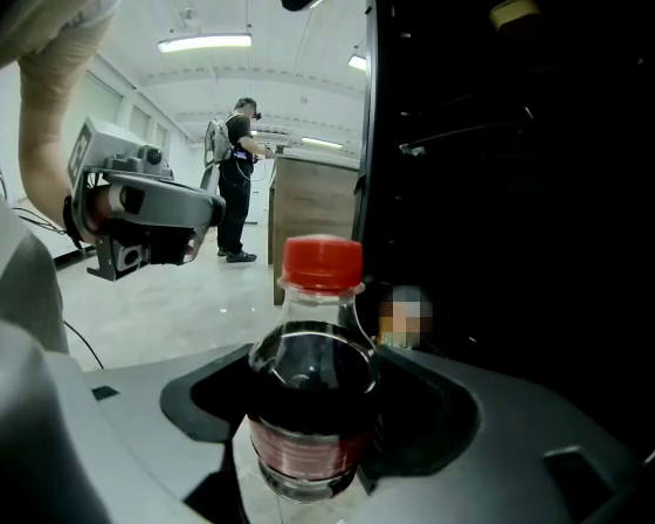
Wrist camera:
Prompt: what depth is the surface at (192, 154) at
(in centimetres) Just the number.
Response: 431.1

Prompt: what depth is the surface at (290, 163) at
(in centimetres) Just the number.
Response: 74.7

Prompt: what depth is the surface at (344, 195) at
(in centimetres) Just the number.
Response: 89.3

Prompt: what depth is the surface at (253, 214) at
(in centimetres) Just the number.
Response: 575.7

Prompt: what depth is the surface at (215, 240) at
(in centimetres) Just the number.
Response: 258.3

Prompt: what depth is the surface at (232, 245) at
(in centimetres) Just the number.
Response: 160.2

